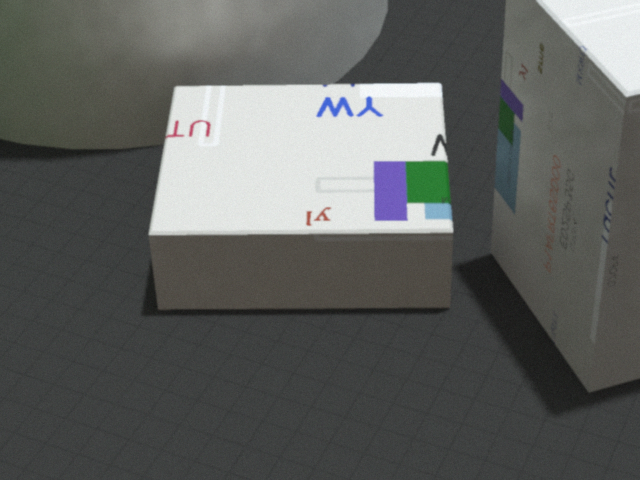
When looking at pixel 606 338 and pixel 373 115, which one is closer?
pixel 606 338

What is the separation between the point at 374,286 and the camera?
0.415 metres

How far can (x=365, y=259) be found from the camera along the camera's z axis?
16.08 inches

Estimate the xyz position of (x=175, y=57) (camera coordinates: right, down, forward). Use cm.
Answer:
(-4.6, -5.8, 46.6)

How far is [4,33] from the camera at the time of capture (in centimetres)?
46.1

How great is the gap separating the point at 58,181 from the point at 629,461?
20.5cm

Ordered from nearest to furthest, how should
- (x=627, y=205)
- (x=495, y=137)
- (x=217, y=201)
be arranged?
(x=627, y=205)
(x=217, y=201)
(x=495, y=137)

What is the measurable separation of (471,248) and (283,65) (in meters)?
0.097

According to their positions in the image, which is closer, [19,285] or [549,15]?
[549,15]

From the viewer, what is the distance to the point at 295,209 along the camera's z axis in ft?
1.346

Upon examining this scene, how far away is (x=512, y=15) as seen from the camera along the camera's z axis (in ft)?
1.254

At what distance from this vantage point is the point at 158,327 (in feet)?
1.369

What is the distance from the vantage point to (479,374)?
39.9 cm

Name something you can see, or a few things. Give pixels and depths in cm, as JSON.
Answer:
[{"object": "box", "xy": [303, 198], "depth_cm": 41.4}]

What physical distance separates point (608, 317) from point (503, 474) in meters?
0.048

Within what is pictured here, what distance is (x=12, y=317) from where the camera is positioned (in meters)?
0.422

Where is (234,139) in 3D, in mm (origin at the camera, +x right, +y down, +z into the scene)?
(-26, -30, 437)

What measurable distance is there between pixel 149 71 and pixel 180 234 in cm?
8.4
